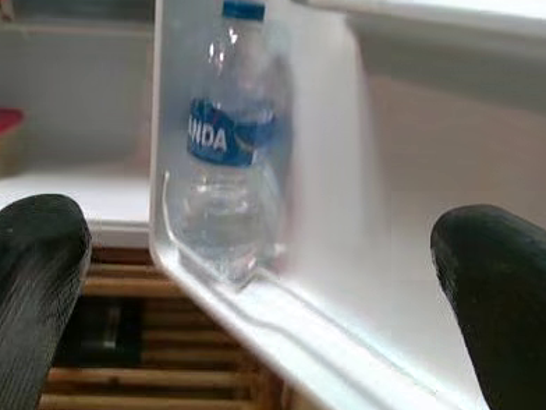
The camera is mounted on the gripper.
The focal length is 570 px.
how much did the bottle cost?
can't tell from the photo
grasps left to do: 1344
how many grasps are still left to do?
1344 grasps
How far does the bottle at 230,148 lie from the point of view of this shot? In cm, please.
37.1 cm.
Identify the one closer to the camera: the spot at 330,226 or the spot at 479,293.
The spot at 479,293.
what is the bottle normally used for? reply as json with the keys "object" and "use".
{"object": "bottle", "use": "holding a drink"}
Depth of the spot at 393,230 from the viewer? In cm, please.
34.9 cm.
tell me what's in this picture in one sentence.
a clear plastic bottle with a blue cap and label stands in a white compartment that looks like a fridge door, with two dark gripper fingers at the sides and wooden slats below.
